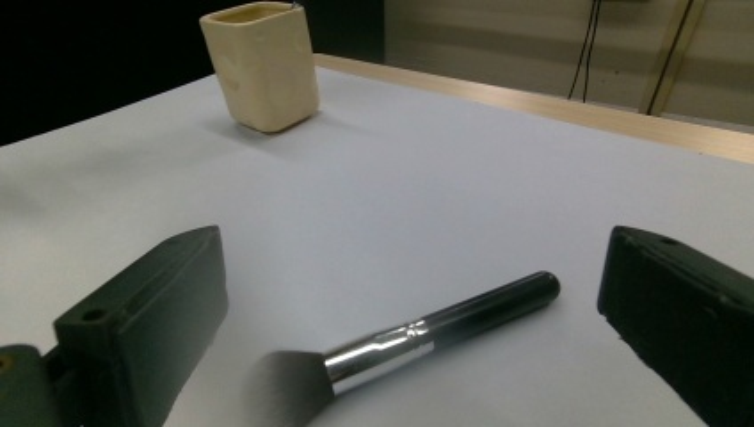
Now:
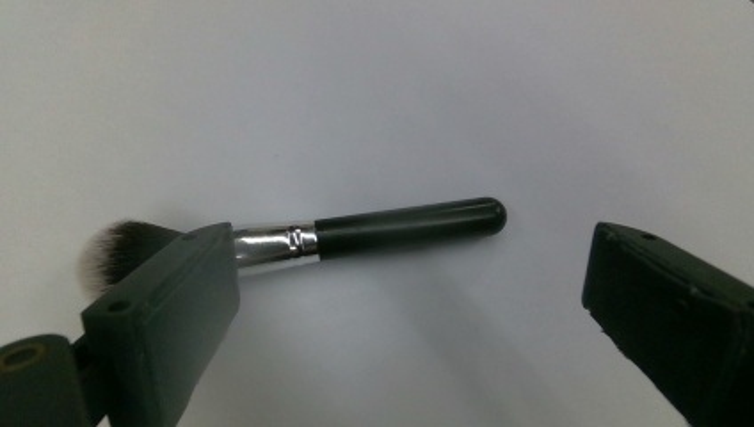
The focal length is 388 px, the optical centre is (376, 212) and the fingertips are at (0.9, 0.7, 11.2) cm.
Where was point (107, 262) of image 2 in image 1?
[266, 393]
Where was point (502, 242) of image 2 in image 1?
[563, 308]
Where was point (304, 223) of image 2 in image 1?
[414, 320]
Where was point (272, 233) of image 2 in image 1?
[393, 331]
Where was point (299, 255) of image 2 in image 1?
[418, 345]
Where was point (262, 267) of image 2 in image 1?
[390, 363]
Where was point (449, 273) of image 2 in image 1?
[529, 341]
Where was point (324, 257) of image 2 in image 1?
[437, 342]
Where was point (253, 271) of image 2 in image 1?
[383, 369]
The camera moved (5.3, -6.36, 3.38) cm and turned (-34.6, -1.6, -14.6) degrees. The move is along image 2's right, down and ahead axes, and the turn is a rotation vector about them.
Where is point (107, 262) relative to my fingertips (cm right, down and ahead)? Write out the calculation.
Match in image 1: (266, 393)
Lens distortion: small
With the camera's turn undone = (266, 393) rotated by (34.6, 1.6, 14.6) degrees = (274, 119)
Parallax in x = 274 - 107 = 167 px
Pixels from centre = 274 - 376 = -102 px
Depth = (focal length × move right - pixels from centre × move ahead) / parallax = (388 × 5.3 - (-102) × 3.38) / 167 = (2056.4 - (-344.76)) / 167 = 2401.16 / 167 = 14.4 cm
Right of the camera = (x - centre x) × depth / focal length = (107 - 376) × 14.4 / 388 = -10.0 cm
Down from the camera = (y - centre y) × depth / focal length = (262 - 212) × 14.4 / 388 = 1.9 cm
Offset = (right, down, depth) - fingertips = (-10.0, 1.9, 14.4) - (0.9, 0.7, 11.2) = (-10.9, 1.2, 3.2) cm
If I closed now, would that point be between the fingertips? no
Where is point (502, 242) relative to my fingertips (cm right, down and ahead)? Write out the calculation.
Match in image 1: (563, 308)
Lens distortion: small
With the camera's turn undone = (563, 308) rotated by (34.6, 1.6, 14.6) degrees = (577, 116)
Parallax in y = 116 - 242 = -126 px
Pixels from centre = 116 - 212 = -96 px
Depth = (focal length × move down - pixels from centre × move ahead) / parallax = (388 × (-6.36) - (-96) × 3.38) / (-126) = (-2467.68 - (-324.48)) / (-126) = -2143.2 / (-126) = 17.0 cm
Right of the camera = (x - centre x) × depth / focal length = (502 - 376) × 17.0 / 388 = 5.5 cm
Down from the camera = (y - centre y) × depth / focal length = (242 - 212) × 17.0 / 388 = 1.3 cm
Offset = (right, down, depth) - fingertips = (5.5, 1.3, 17.0) - (0.9, 0.7, 11.2) = (4.6, 0.6, 5.8) cm
If I closed now, would that point be between the fingertips? no
